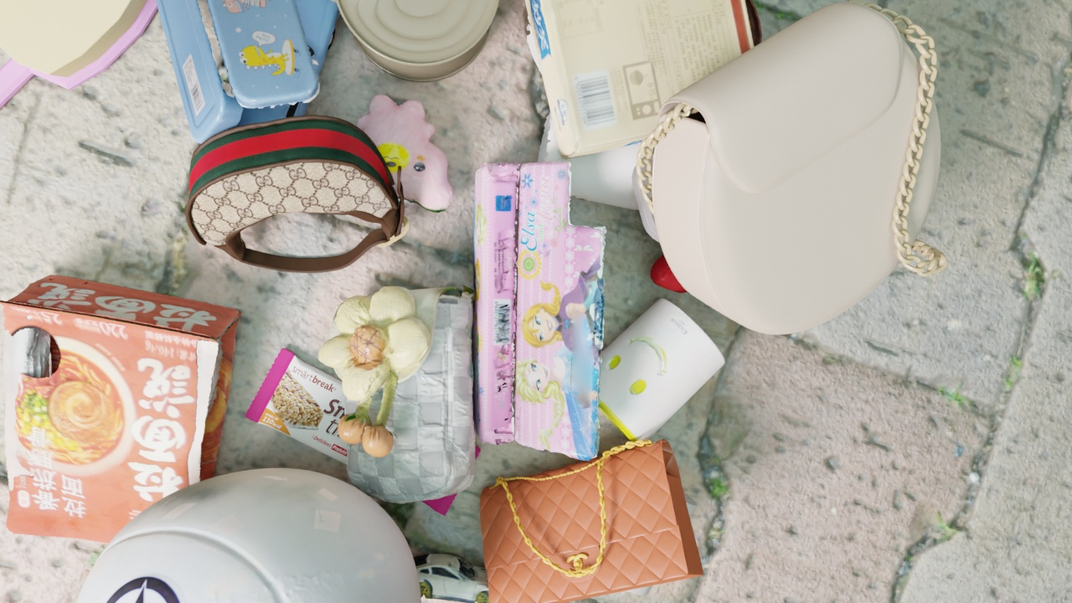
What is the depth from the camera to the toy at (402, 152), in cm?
64.2
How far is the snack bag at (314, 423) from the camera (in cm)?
67.5
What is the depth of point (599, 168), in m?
0.60
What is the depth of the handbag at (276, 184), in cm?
60.8
